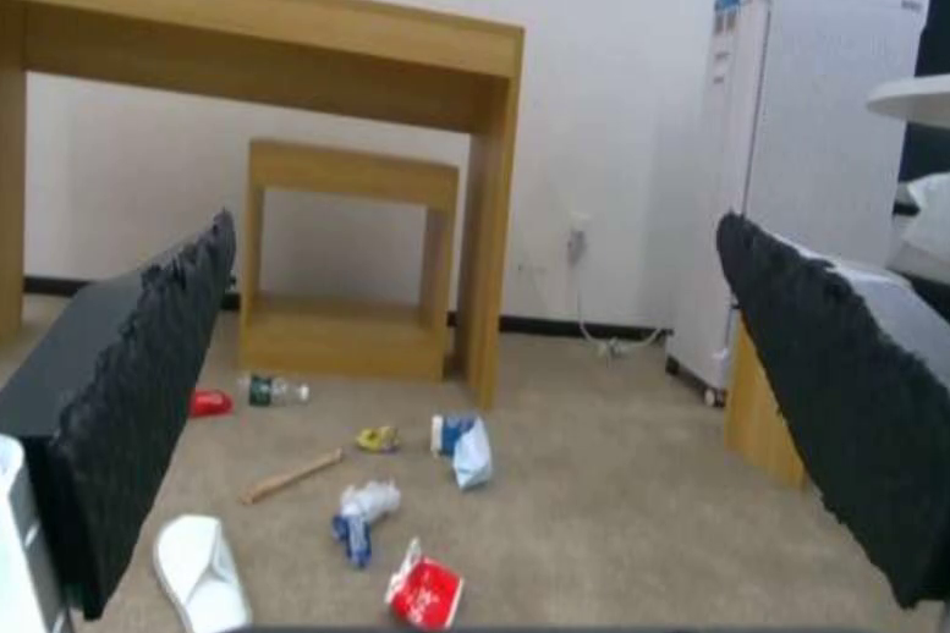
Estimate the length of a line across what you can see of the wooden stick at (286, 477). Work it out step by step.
Real span ~ 23.1 cm
Edge pixels: (241, 499), (343, 451)
Apparent span = sqrt((343 - 241)**2 + (499 - 451)**2) = 113 px
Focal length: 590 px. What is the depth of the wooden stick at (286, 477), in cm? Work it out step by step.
Depth = focal length * real span / apparent span = 590 * 23.1 / 113 = 120.6 cm
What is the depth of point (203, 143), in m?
1.991
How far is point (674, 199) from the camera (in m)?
2.334
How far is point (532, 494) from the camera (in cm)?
123.6
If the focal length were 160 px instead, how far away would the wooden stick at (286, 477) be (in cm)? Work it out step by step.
Depth = focal length * real span / apparent span = 160 * 23.1 / 113 = 32.7 cm
